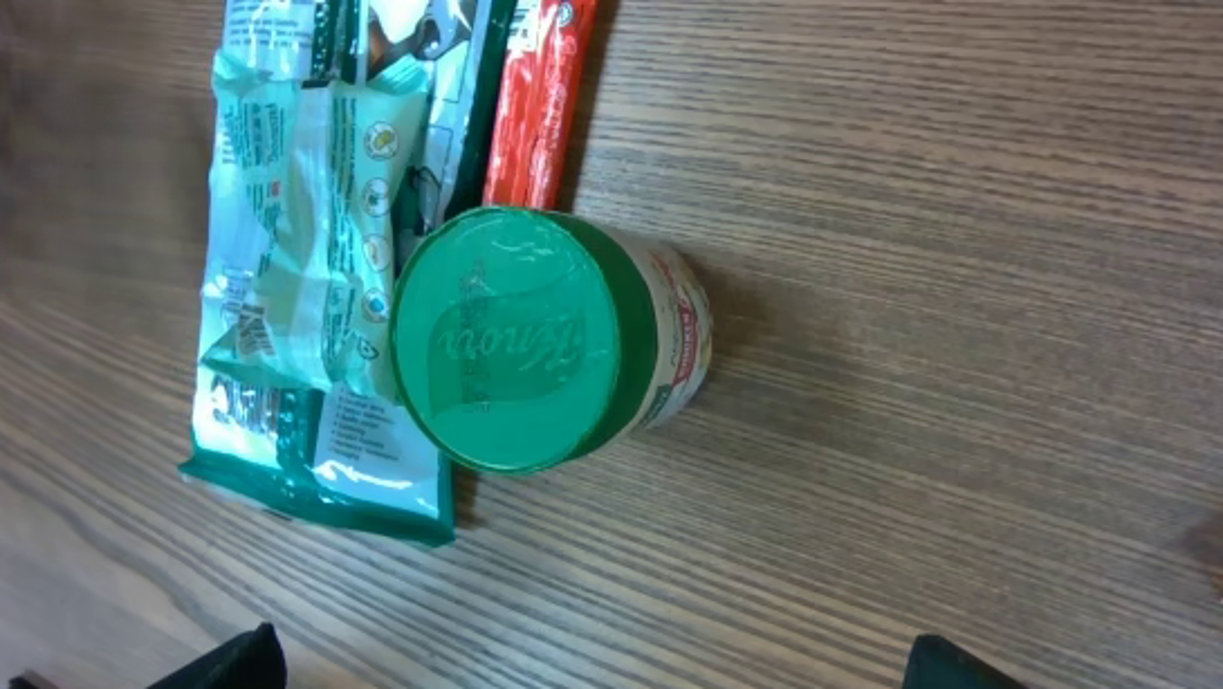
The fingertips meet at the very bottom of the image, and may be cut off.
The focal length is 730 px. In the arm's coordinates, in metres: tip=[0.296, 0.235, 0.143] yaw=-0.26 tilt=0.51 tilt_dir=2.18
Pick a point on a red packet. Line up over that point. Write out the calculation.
Red packet: pixel (537, 79)
Spot straight below the gripper: (779, 463)
Error right in the picture ~ -0.081 m
Error up in the picture ~ 0.125 m
Picture right, in the arm's axes = (cos(yaw), sin(yaw)) = (cos(-0.26), sin(-0.26)) = (0.966, -0.257)
Picture up, in the arm's axes = (-sin(yaw), cos(yaw)) = (0.257, 0.966)
Move = error right * picture right + error up * picture up = -0.081 * (0.966, -0.257) + 0.125 * (0.257, 0.966) = (-0.046, 0.142) m
Goal = tip + move = (0.296, 0.235) + (-0.046, 0.142) = (0.250, 0.377) m
Distance to move = sqrt((-0.046)**2 + 0.142**2) = 0.149 m
Lined up before moving (within 0.02 m)? 0.149 >= 0.02, so no
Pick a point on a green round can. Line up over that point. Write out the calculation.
Green round can: pixel (550, 326)
Spot straight below the gripper: (779, 463)
Error right in the picture ~ -0.041 m
Error up in the picture ~ 0.044 m
Picture right, in the arm's axes = (cos(yaw), sin(yaw)) = (cos(-0.26), sin(-0.26)) = (0.966, -0.257)
Picture up, in the arm's axes = (-sin(yaw), cos(yaw)) = (0.257, 0.966)
Move = error right * picture right + error up * picture up = -0.041 * (0.966, -0.257) + 0.044 * (0.257, 0.966) = (-0.028, 0.053) m
Goal = tip + move = (0.296, 0.235) + (-0.028, 0.053) = (0.268, 0.288) m
Distance to move = sqrt((-0.028)**2 + 0.053**2) = 0.060 m
Lined up before moving (within 0.02 m)? 0.060 >= 0.02, so no
